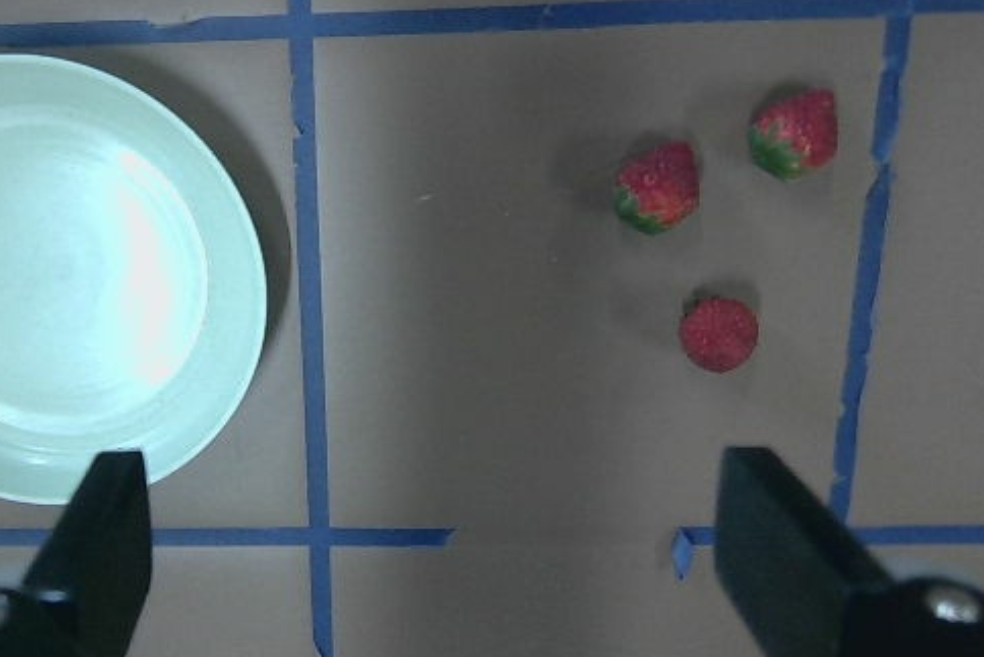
whats the distance gripper tips -> the plate at [35, 267]
Answer:
~30.1 cm
whats the distance gripper tips -> the strawberry at [795, 131]
Answer:
~26.9 cm
